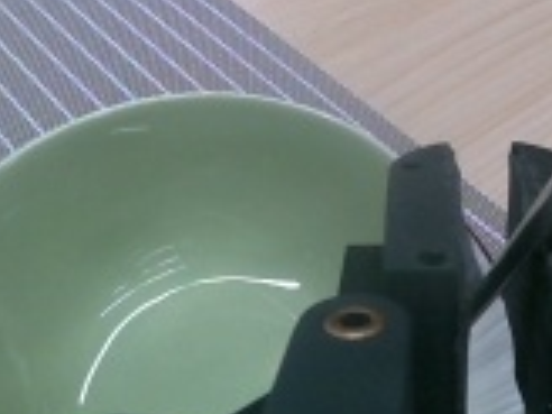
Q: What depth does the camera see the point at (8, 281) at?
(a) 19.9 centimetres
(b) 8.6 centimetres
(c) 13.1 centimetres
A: a
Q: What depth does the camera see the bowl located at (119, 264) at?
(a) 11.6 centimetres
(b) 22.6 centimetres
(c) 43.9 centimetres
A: b
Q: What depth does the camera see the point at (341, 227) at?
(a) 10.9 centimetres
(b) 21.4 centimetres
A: b
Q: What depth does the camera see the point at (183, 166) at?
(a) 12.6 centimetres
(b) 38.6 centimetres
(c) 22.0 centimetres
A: c
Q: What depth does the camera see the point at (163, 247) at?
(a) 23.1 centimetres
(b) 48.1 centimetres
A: a
